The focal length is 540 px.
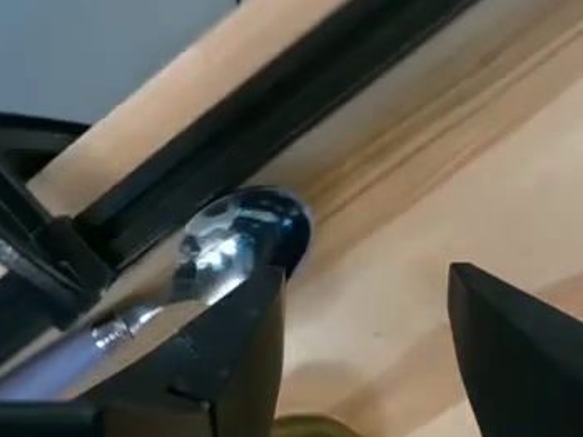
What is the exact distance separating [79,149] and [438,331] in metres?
0.123

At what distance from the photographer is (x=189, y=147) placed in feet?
0.521

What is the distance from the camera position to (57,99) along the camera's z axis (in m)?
1.143

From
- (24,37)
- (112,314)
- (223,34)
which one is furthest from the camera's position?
(24,37)

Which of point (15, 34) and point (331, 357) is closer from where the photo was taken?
point (331, 357)

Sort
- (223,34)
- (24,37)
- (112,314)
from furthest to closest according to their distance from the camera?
(24,37), (112,314), (223,34)

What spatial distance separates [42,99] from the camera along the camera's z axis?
3.774 ft

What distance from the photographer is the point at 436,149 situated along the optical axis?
157mm

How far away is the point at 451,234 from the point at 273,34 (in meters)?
0.078

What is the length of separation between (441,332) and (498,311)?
83mm

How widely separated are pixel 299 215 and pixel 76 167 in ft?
0.232

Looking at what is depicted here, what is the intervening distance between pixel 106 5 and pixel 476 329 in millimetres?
1185

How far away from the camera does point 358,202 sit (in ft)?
0.536

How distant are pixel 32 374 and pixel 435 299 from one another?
135mm

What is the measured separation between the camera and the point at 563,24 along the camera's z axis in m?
0.146

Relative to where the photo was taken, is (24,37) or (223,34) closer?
(223,34)

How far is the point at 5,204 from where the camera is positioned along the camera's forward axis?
6.28 inches

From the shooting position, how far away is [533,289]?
0.154 m

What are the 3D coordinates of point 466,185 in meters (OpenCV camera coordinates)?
(0.052, -0.010, 0.156)

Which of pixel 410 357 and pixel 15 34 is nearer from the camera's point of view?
pixel 410 357

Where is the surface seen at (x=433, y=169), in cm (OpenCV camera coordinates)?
(4.2, -1.5, 15.8)

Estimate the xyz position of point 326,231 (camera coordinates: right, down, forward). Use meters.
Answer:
(0.011, 0.004, 0.166)

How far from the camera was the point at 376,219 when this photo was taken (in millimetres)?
163
